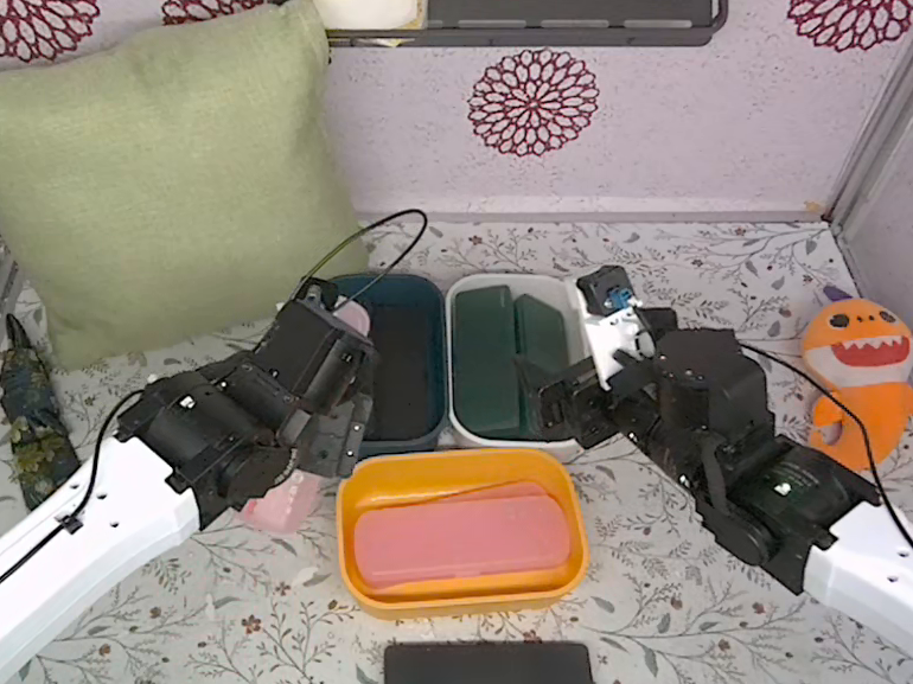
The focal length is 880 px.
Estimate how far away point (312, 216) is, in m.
0.980
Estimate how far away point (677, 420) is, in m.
0.597
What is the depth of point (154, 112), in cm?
87.5
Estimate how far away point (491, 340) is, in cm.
103.5
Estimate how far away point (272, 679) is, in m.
0.846
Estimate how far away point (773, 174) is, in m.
1.236
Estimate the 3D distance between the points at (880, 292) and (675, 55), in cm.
43.1
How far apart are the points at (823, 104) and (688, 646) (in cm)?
71.7
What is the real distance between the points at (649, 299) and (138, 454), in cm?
82.6
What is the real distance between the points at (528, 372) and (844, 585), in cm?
26.7
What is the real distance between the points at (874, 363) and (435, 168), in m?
0.593
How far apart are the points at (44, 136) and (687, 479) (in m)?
0.657
